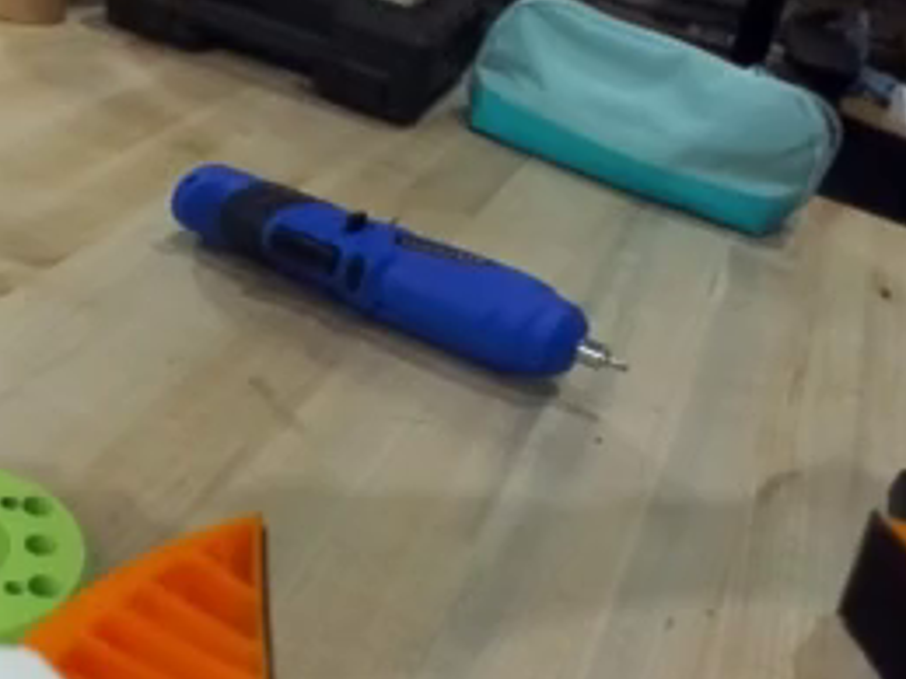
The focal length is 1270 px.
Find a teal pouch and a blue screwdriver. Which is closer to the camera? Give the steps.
Teal pouch: pixel (645, 96), depth ≈ 81.2 cm
Blue screwdriver: pixel (379, 267), depth ≈ 57.8 cm
Comparison: 57.8 < 81.2
Answer: blue screwdriver
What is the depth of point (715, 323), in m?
0.69
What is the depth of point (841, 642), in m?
0.47
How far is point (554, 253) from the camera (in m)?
0.72
